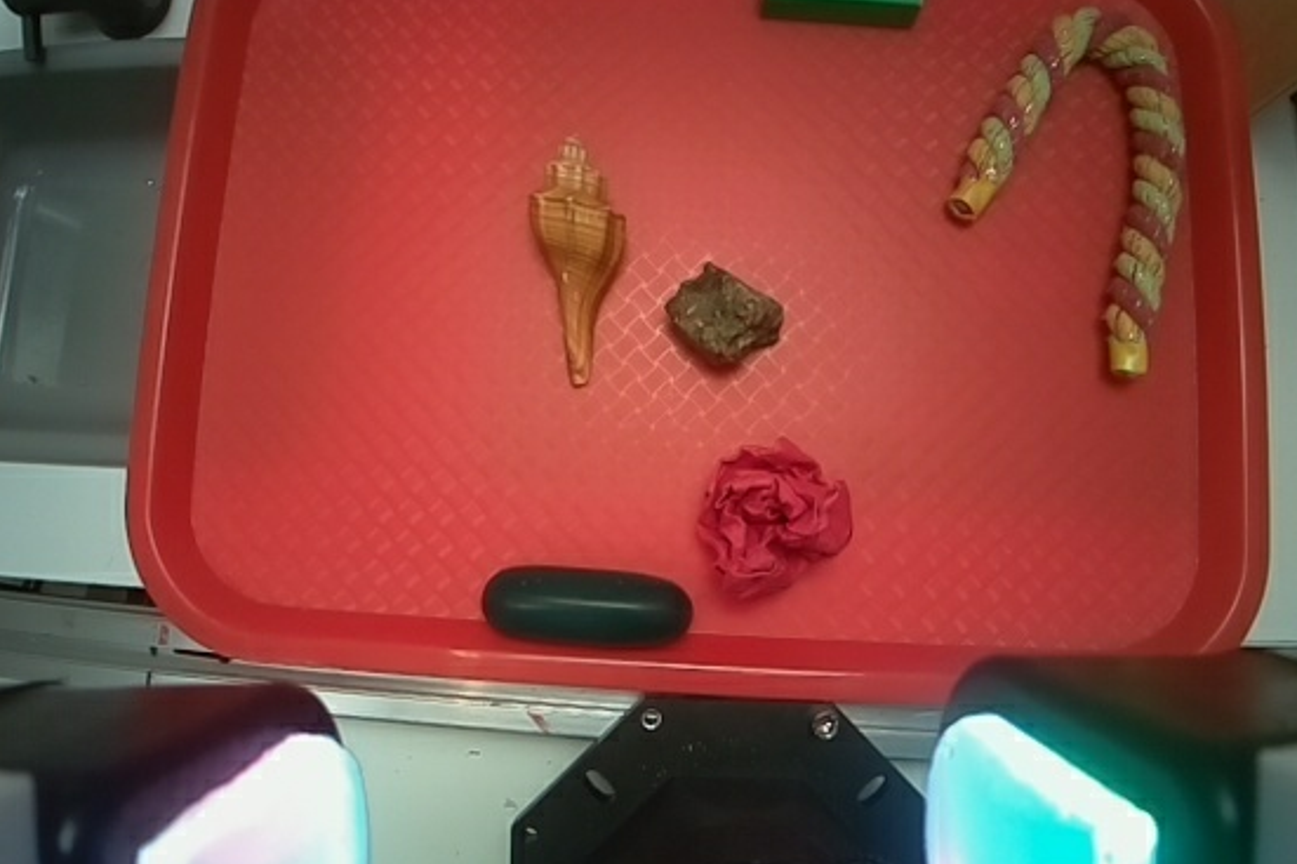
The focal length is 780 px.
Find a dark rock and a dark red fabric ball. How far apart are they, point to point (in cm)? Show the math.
Dark rock: pixel (723, 314), depth ≈ 27.1 cm
Dark red fabric ball: pixel (773, 516), depth ≈ 25.0 cm
Difference across the image ≈ 7.0 cm
Depth difference = 27.1 - 25.0 = 2.1 cm
Distance = sqrt(difference across the image^2 + depth difference^2) = sqrt(7.0^2 + 2.1^2) = 7.3 cm
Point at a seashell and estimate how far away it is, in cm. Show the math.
Location: (580, 255)
Edges: (549, 270), (624, 251)
Span in the image = sqrt((624 - 549)^2 + (270 - 251)^2) = 77 px
True span ≈ 2.8 cm
Distance from the camera = focal length * true span / span in the image = 780 * 2.8 / 77 = 28.4 cm
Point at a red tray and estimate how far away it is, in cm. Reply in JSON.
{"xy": [255, 559], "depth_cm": 28.9}
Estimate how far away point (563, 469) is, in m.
0.288
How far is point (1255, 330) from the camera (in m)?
0.271
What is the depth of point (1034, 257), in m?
0.291
